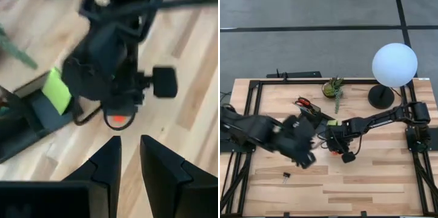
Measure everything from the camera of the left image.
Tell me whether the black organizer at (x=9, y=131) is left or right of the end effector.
left
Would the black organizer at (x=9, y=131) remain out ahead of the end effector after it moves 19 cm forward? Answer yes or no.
yes
